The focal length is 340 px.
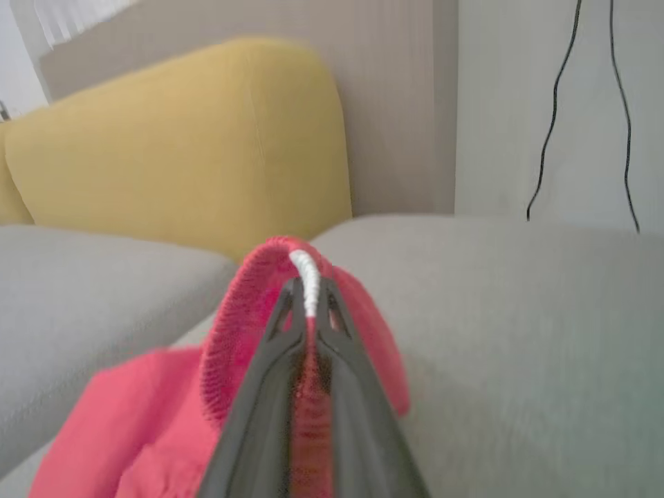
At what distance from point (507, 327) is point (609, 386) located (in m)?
0.076

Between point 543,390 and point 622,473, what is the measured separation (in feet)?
0.189

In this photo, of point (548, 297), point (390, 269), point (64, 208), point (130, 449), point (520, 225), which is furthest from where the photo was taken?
point (64, 208)

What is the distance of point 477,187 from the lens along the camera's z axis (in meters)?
0.898

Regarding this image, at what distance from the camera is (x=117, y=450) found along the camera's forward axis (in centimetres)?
15.3

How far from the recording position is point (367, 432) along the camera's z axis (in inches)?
2.26

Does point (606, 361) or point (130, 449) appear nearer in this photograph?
point (130, 449)

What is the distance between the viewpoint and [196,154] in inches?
23.57

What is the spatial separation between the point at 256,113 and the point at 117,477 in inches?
20.15

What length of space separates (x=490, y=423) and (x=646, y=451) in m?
0.082

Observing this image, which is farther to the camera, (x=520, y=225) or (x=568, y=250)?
(x=520, y=225)

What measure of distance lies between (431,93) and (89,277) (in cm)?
69.9

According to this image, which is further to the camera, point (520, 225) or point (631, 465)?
point (520, 225)

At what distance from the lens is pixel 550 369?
0.781 feet

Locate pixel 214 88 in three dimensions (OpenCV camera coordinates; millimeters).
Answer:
(-190, -262, 544)

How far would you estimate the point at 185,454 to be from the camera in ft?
0.506

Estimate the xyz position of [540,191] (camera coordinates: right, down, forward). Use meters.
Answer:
(0.493, -0.135, 0.826)

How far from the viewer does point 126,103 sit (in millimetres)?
656

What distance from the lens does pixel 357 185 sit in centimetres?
82.2

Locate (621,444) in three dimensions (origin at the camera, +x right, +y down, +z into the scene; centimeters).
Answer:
(16.3, 11.0, 18.6)

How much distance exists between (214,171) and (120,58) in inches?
31.42

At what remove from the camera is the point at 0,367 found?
0.339 m

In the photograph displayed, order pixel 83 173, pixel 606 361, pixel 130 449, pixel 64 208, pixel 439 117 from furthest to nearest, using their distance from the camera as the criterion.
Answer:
pixel 64 208 → pixel 83 173 → pixel 439 117 → pixel 606 361 → pixel 130 449
